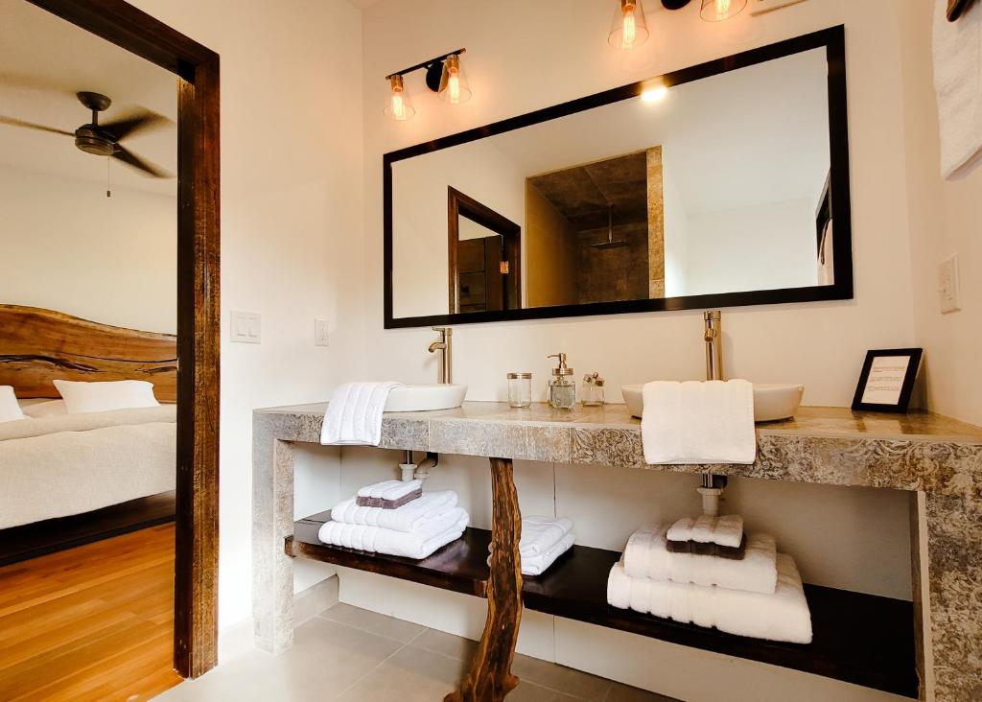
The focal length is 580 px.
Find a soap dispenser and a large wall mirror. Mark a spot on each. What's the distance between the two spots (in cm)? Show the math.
Soap dispenser: pixel (562, 385), depth: about 168.7 cm
Large wall mirror: pixel (632, 199), depth: about 178.8 cm
Difference across the image: about 60.7 cm
Depth difference = 178.8 - 168.7 = 10.1 cm
Total distance = sqrt(difference across the image^2 + depth difference^2) = sqrt(60.7^2 + 10.1^2) = 61.5 cm
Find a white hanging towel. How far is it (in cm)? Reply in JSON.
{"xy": [698, 422], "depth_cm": 119.8}
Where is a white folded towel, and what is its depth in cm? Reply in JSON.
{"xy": [721, 605], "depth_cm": 126.2}
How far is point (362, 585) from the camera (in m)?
2.161
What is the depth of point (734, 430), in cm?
117.3
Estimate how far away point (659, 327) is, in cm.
172.9
